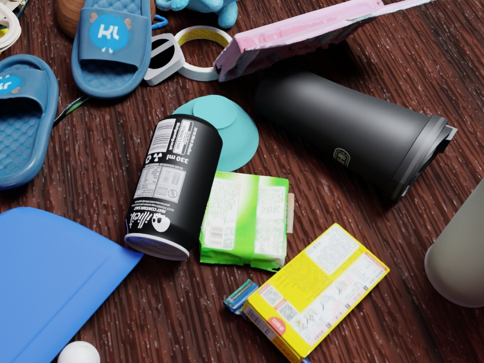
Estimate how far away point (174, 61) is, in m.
0.684
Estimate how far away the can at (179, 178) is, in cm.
54.9
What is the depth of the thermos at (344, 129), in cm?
60.6
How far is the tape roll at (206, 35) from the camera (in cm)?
71.5
